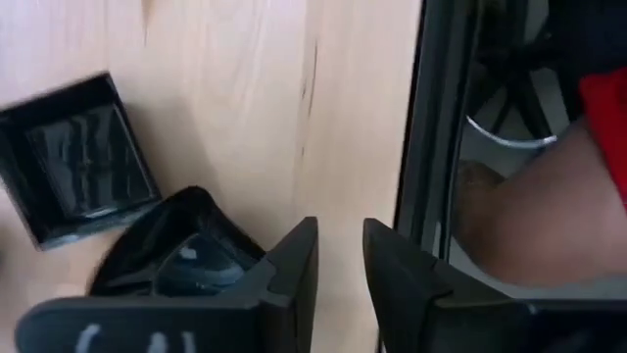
[request] The rounded mini plate at pixel (168, 260) from the square plate at pixel (83, 156), distance?
(A) 64 mm
(B) 92 mm
(C) 189 mm
(D) 132 mm
[reply] (A)
[request] Need depth of the rounded mini plate at pixel (168, 260) from the camera.
(A) 227 mm
(B) 607 mm
(C) 371 mm
(D) 138 mm
[reply] (D)
[request] Please compute the straight-line distance between the surface at (34, 217) and the surface at (323, 104).
(A) 237 mm
(B) 142 mm
[reply] (B)
[request] Estimate how far the surface at (7, 234) lies from the surface at (149, 191) in the physical scene.
(A) 39 mm
(B) 80 mm
(C) 19 mm
(D) 165 mm
[reply] (B)
